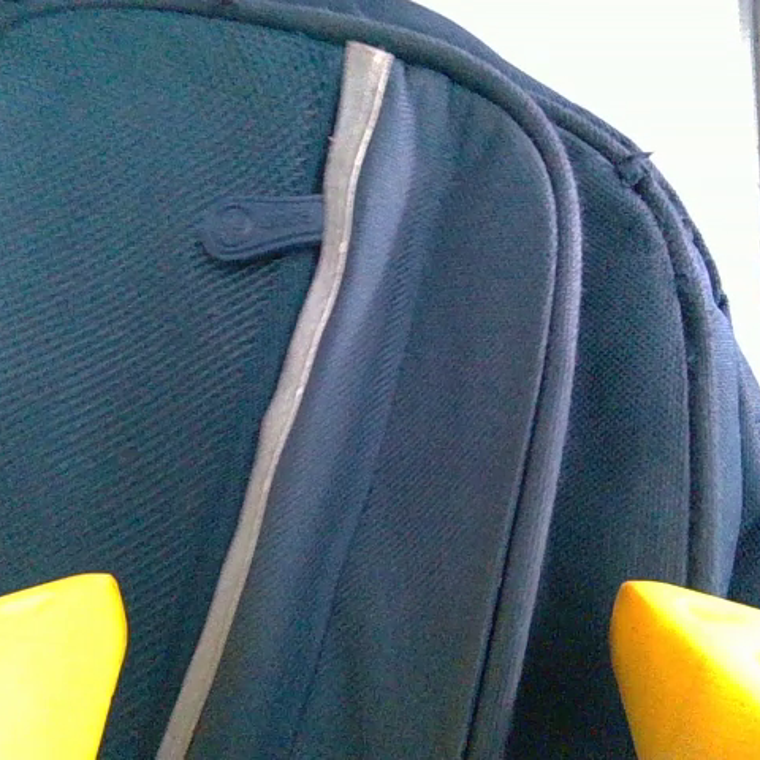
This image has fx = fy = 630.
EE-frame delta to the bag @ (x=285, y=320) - 0.02m left / 0.03m up / 0.04m forward
